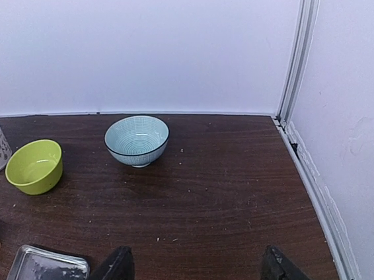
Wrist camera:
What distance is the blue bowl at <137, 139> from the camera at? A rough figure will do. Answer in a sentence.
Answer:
The depth at the blue bowl at <137, 139> is 0.41 m.
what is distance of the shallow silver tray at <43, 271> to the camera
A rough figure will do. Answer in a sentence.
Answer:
The camera sees the shallow silver tray at <43, 271> at a depth of 0.22 m.
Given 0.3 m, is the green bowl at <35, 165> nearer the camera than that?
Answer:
no
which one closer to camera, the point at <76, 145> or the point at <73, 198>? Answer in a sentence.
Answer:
Between the point at <76, 145> and the point at <73, 198>, the one closer to the camera is the point at <73, 198>.
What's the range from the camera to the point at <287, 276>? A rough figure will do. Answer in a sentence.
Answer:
Relative to the camera, the point at <287, 276> sits at a depth of 0.06 m.
